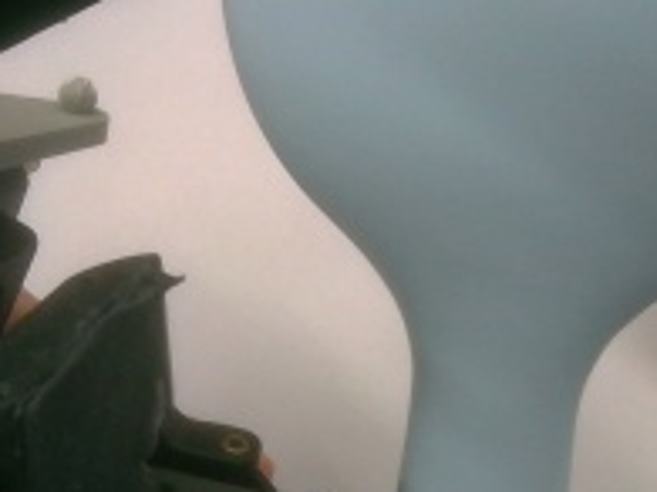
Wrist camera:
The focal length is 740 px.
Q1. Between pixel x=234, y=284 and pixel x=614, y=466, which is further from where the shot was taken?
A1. pixel x=234, y=284

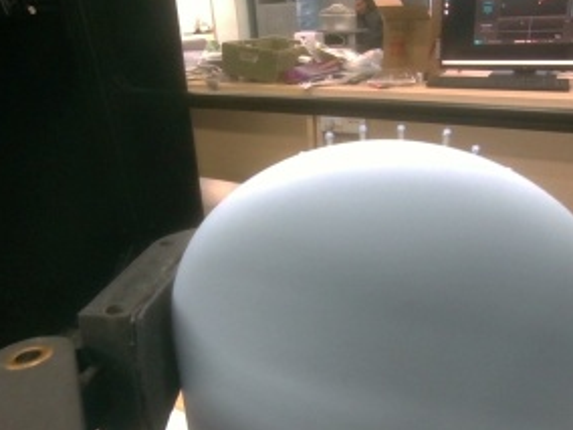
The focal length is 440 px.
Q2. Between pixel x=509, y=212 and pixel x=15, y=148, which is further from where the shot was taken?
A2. pixel x=15, y=148

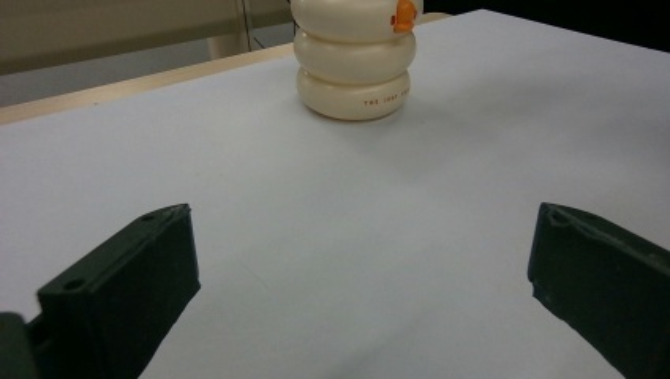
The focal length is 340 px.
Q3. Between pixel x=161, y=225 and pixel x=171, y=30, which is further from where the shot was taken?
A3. pixel x=171, y=30

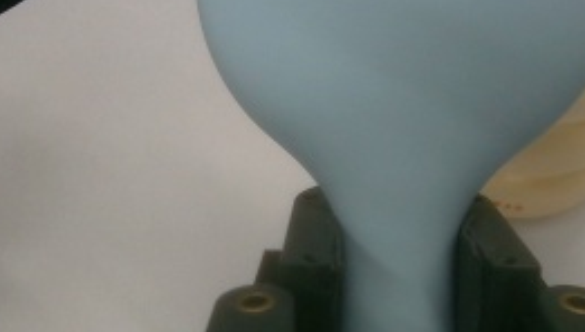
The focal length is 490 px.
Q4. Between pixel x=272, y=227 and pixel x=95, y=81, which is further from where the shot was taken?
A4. pixel x=95, y=81

